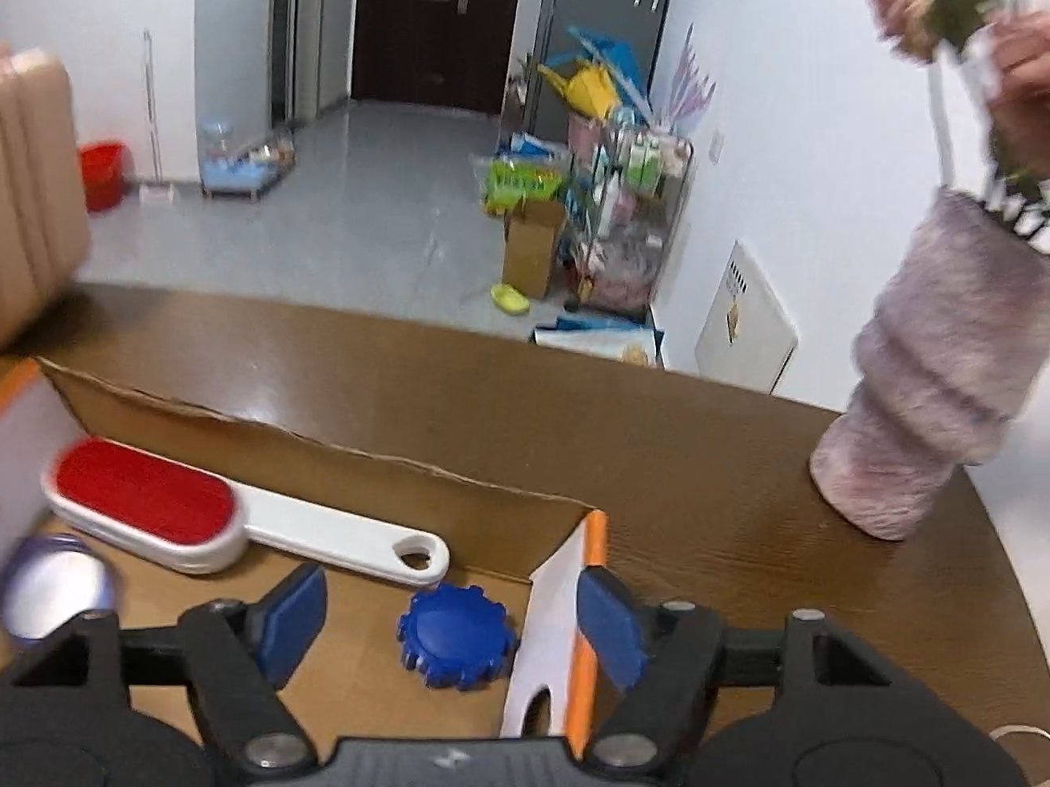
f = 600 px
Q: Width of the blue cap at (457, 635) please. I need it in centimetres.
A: About 5.5 cm, judging by the image.
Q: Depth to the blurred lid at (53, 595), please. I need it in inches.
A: Maybe 9.8 in.
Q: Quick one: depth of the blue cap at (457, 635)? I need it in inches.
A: About 10.1 in.
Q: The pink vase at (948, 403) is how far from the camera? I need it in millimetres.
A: Its depth is about 264 mm.
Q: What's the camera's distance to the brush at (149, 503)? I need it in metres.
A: Estimated at 0.275 m.
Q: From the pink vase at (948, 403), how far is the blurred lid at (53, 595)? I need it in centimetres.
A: It's about 51.3 cm.
